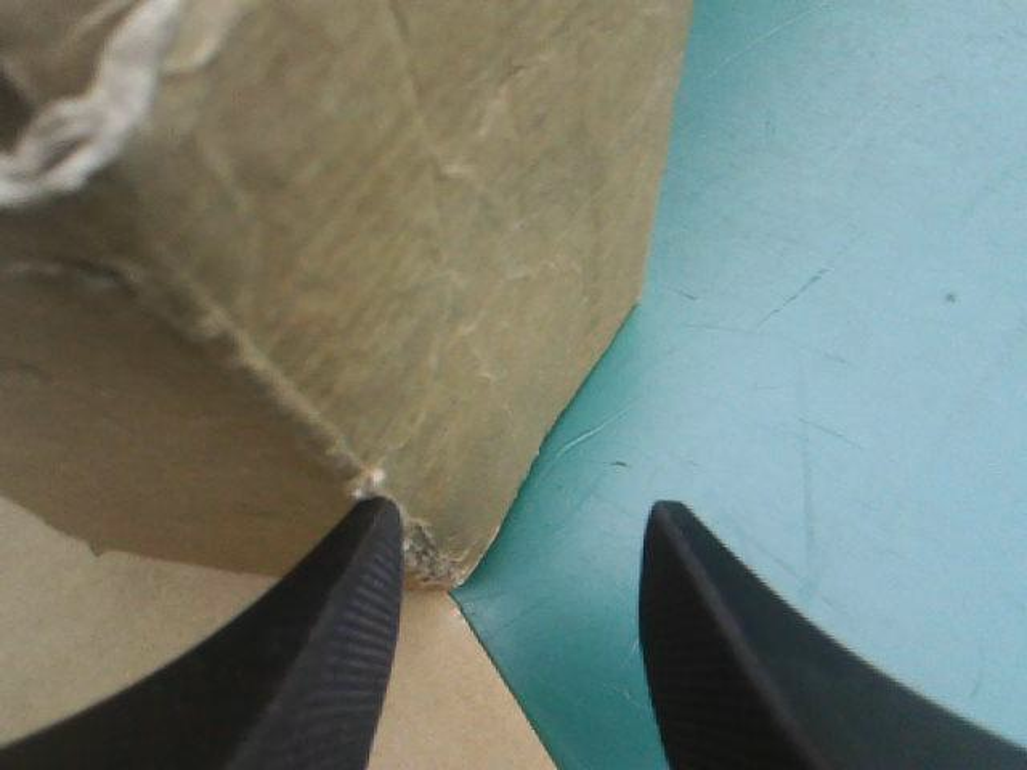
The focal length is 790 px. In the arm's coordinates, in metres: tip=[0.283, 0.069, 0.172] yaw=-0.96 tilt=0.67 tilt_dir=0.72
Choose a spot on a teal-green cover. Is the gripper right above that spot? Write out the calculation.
Teal-green cover: at (835, 289)
Where the gripper would land: (545, 572)
Offset right in the picture: about 0.084 m
Offset up in the picture: about 0.080 m
Picture right, in the arm's axes = (cos(yaw), sin(yaw)) = (cos(-0.96), sin(-0.96)) = (0.574, -0.819)
Picture up, in the arm's axes = (-sin(yaw), cos(yaw)) = (0.819, 0.574)
Move = offset right * picture right + offset up * picture up = 0.084 * (0.574, -0.819) + 0.080 * (0.819, 0.574) = (0.114, -0.023) m
Target = tip + move = (0.283, 0.069) + (0.114, -0.023) = (0.397, 0.046) m
Distance to move = sqrt(0.114^2 + (-0.023)^2) = 0.116 m
Lined up (within 0.02 m)? 0.116 >= 0.02, so no
